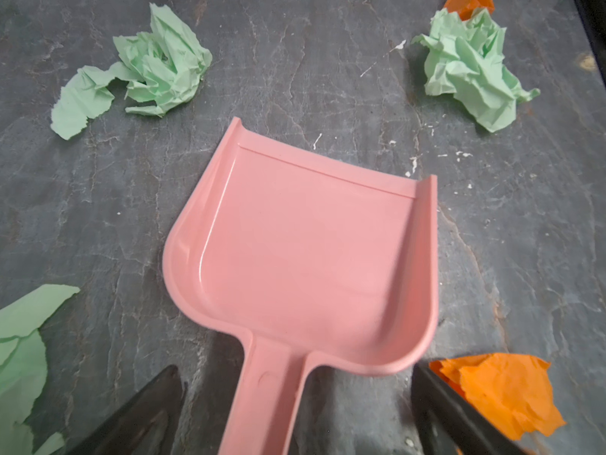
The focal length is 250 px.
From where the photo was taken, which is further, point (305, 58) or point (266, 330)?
point (305, 58)

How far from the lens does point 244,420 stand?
10.1cm

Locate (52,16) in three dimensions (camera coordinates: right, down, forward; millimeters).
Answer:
(-224, -175, 223)

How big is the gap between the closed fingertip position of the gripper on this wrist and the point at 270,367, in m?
0.023

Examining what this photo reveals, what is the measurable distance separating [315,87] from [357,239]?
0.424 feet

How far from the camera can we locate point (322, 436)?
12.5 centimetres

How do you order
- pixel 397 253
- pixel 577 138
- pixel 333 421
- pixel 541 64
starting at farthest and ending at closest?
pixel 541 64
pixel 577 138
pixel 397 253
pixel 333 421

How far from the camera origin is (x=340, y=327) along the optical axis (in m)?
0.144

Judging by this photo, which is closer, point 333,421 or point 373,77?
point 333,421

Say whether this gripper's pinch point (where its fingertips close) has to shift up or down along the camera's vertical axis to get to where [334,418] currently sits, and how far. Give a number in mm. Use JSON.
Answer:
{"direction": "down", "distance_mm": 39}

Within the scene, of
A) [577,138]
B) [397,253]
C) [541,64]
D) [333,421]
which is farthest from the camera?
[541,64]

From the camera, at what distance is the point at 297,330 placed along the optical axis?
0.464ft

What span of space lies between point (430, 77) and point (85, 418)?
304mm

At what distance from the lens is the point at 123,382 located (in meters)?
0.127

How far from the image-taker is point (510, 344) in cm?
14.9

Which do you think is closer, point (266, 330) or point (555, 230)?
point (266, 330)

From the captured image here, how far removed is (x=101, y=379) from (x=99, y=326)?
2.6 centimetres

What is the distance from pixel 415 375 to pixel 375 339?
0.053 metres

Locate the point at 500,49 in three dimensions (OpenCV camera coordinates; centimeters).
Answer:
(16.7, -14.1, 22.1)

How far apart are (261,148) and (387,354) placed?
0.475 ft

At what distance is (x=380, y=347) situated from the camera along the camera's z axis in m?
0.138

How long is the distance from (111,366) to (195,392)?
47mm

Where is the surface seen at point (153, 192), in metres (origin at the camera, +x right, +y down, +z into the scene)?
(-0.101, -0.022, 0.168)

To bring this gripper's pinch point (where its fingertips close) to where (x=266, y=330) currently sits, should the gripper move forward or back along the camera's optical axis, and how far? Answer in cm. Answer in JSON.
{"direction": "forward", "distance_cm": 4.6}

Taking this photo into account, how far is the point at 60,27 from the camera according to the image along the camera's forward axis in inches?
8.63

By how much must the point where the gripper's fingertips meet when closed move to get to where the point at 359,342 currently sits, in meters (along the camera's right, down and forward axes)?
(0.034, 0.008, 0.048)

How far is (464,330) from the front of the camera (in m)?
0.150
